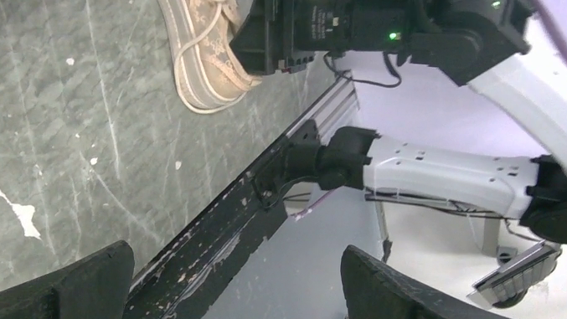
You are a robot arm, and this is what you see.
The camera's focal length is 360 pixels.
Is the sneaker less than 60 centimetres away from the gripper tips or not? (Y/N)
Y.
